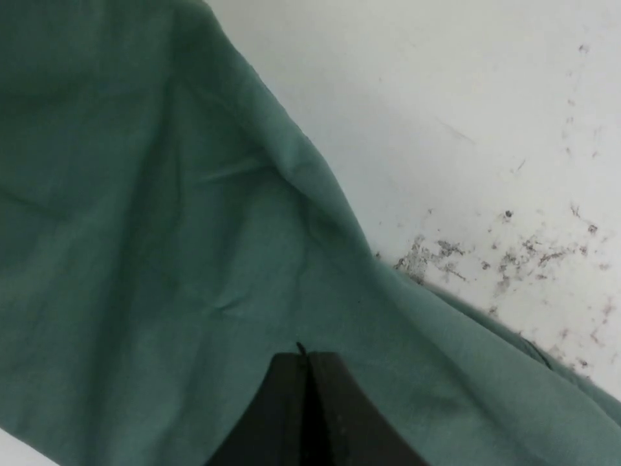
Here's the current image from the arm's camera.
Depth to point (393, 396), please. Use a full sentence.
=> In this image, the depth of point (393, 396) is roughly 258 mm.
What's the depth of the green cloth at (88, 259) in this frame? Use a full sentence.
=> The green cloth at (88, 259) appears at a camera distance of 263 mm.
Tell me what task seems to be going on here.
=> The gripper seems to be handling a green cloth on a white surface, perhaps to fold it, spread it out or wipe with it.
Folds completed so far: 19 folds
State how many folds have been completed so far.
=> 19 folds have been completed so far.
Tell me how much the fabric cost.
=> I can't tell what the fabric cost from a photo.
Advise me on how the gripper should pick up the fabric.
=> Pinch a raised fold or an edge of the fabric gently and lift slowly so it doesn't slip or snag.
